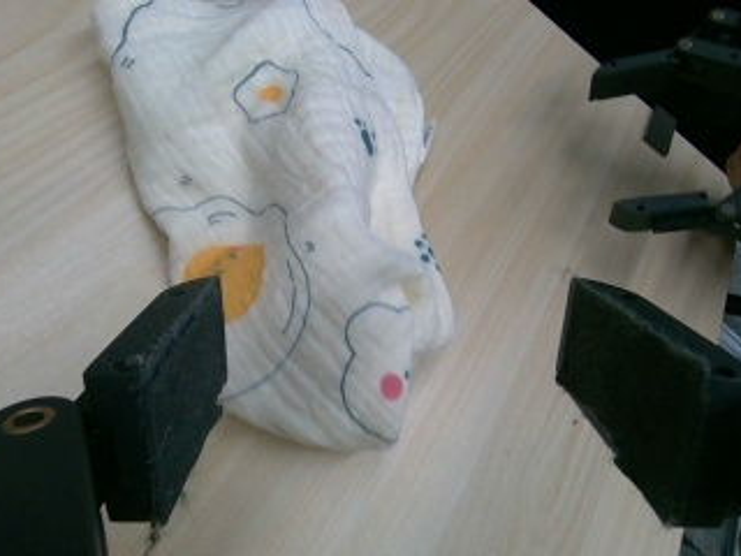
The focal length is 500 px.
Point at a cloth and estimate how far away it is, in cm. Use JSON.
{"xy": [272, 112], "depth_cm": 19.0}
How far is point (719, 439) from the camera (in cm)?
6.7
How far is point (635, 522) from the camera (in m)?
0.222
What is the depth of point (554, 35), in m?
0.356
